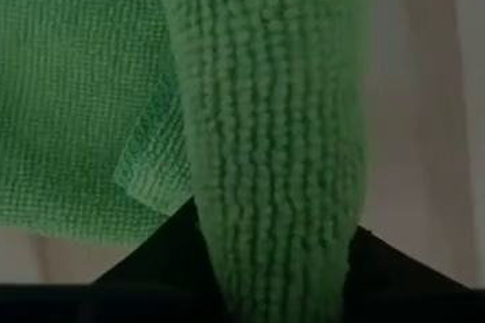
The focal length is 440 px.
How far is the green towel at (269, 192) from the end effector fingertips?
About 4.4 centimeters.
